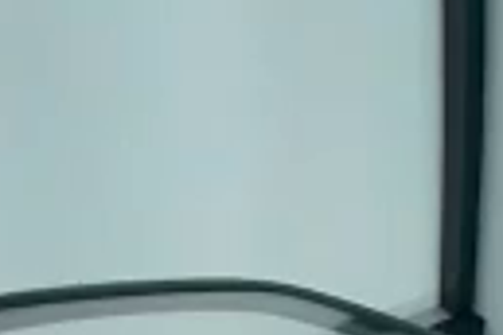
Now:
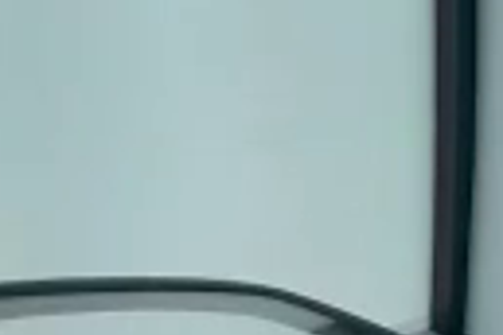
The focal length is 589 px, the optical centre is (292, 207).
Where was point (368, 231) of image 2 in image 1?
[375, 215]
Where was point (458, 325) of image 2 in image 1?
[467, 304]
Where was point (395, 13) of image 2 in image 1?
out of view
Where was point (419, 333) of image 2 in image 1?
[427, 313]
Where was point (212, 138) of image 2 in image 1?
[218, 121]
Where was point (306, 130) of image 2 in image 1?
[312, 112]
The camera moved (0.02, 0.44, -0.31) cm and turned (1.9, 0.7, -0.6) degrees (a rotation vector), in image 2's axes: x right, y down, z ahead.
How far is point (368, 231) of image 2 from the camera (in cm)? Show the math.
Same point in image 1: (375, 215)
Lens distortion: small
With the camera's turn undone = (375, 215) rotated by (-1.9, -0.7, 0.6) degrees = (368, 235)
Disparity in y = 235 - 231 = 4 px, too small to triangulate
Depth ≈ 124.9 cm
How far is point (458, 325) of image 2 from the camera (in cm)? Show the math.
Same point in image 1: (467, 304)
Lens distortion: small
With the camera's turn undone = (467, 304) rotated by (-1.9, -0.7, 0.6) degrees = (459, 326)
Disparity in x = 459 - 458 = 1 px, too small to triangulate
Depth ≈ 137.3 cm
